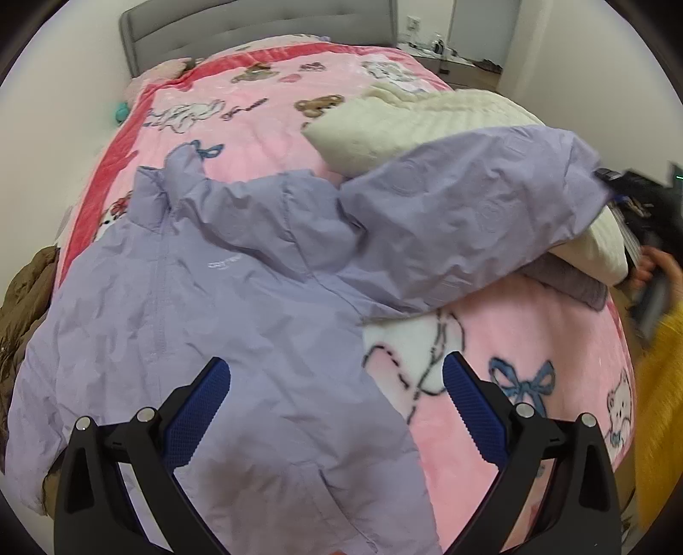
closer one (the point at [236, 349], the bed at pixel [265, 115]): The point at [236, 349]
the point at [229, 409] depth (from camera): 23.3cm
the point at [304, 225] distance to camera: 29.9cm
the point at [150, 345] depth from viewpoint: 25.9cm
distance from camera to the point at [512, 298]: 32.8cm
